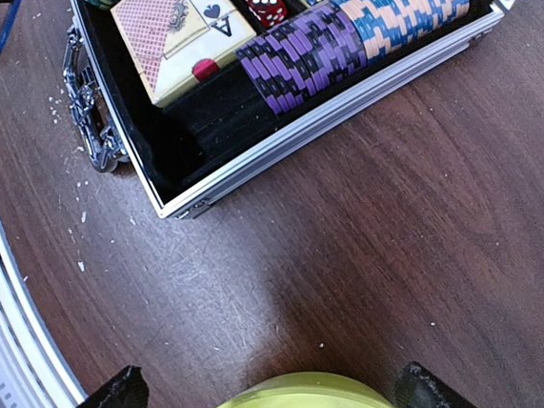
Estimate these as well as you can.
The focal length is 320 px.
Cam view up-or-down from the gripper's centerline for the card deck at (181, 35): up
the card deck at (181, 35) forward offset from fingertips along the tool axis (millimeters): 116
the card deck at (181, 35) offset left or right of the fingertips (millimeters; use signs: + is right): -48
